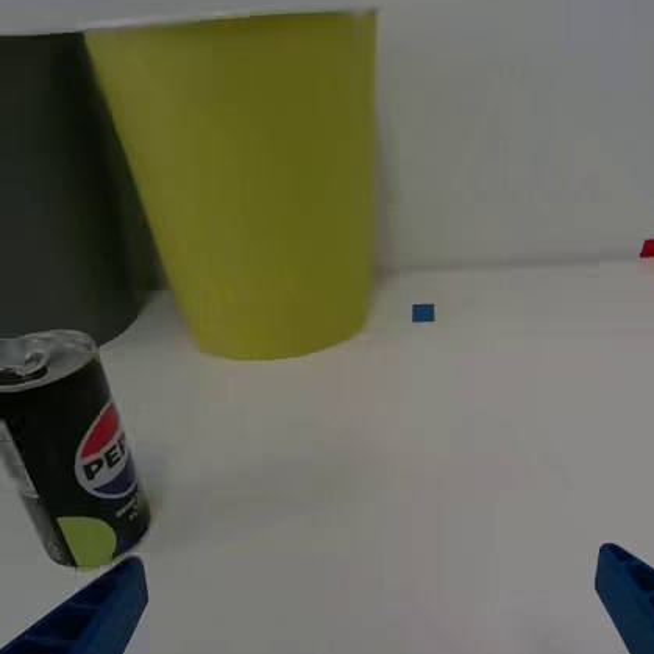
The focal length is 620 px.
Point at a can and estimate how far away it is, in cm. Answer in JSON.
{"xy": [61, 433], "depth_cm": 25.6}
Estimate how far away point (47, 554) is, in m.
0.306
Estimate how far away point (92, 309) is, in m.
0.498
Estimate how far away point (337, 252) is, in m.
0.450
